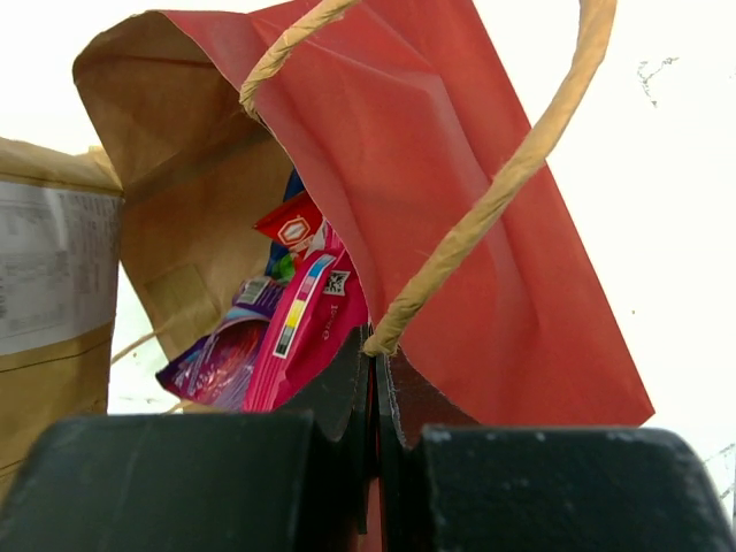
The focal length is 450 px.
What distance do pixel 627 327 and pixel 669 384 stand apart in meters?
0.060

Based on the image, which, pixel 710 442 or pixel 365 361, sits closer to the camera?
pixel 365 361

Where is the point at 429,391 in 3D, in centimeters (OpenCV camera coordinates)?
(1.1, 2.2, 9.2)

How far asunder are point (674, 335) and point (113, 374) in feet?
1.638

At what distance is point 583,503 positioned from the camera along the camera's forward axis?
0.098ft

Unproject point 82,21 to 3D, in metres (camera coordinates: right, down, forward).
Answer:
(-0.281, -0.250, 0.426)

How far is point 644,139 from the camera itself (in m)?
0.390

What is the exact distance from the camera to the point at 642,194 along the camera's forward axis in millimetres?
389

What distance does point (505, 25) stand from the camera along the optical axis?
1.317ft

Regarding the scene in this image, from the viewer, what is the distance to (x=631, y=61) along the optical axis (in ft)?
1.291

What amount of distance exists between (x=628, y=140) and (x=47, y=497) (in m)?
0.456

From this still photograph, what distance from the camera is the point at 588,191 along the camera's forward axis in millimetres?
392

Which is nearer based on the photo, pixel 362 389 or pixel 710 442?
pixel 362 389

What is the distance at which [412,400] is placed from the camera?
0.283 feet

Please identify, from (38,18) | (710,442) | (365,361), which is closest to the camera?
(365,361)

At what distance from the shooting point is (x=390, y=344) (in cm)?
12.0

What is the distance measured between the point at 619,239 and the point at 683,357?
11.3 centimetres

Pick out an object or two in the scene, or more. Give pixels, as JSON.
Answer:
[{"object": "string handle", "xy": [506, 185]}, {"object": "pink-and-white packet", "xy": [312, 334]}, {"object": "purple packet", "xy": [220, 362]}, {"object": "small red-orange packet", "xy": [293, 224]}]
